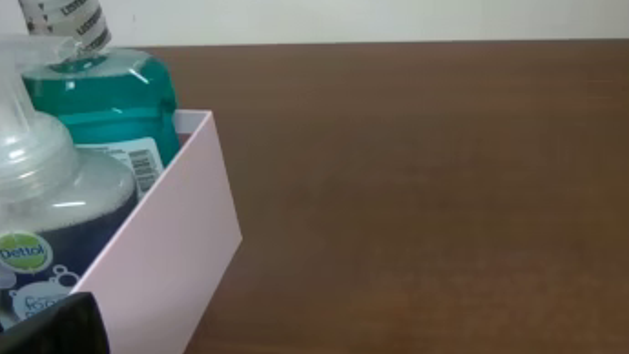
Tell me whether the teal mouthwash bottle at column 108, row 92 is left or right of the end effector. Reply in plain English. Measured against the claw, the teal mouthwash bottle at column 108, row 92 lies left.
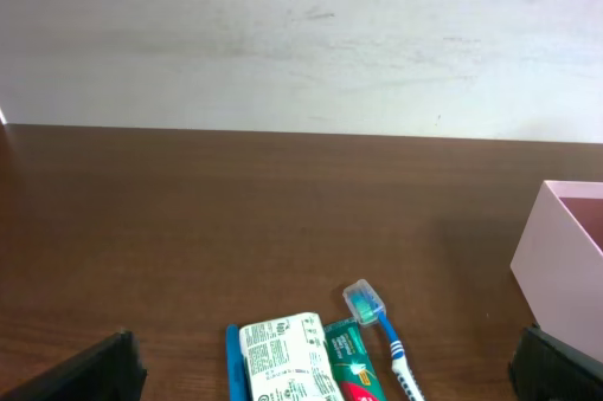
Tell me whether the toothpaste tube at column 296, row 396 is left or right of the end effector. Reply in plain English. Measured against the claw, the toothpaste tube at column 296, row 396 lies left.
